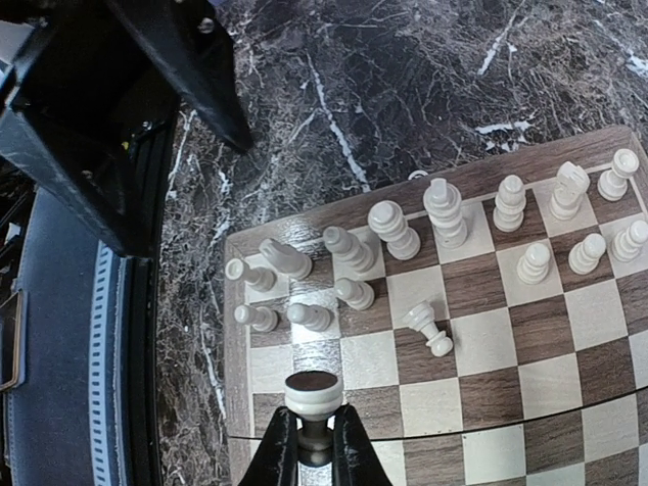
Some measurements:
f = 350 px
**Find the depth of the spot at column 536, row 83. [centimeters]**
20.8 centimeters.

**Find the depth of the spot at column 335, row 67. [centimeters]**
29.6 centimeters.

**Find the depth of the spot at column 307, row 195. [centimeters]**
26.3 centimeters.

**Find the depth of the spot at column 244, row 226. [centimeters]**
28.0 centimeters.

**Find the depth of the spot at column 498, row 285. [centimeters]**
16.2 centimeters.

